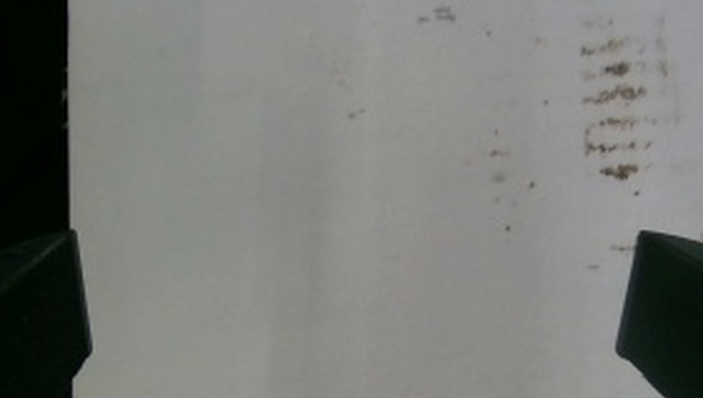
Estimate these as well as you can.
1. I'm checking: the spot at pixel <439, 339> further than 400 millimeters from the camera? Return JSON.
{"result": false}
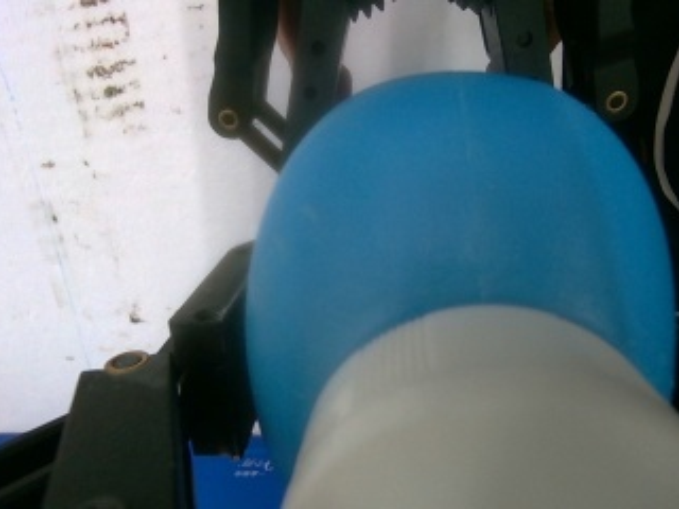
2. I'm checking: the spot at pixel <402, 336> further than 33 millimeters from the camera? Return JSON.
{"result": true}
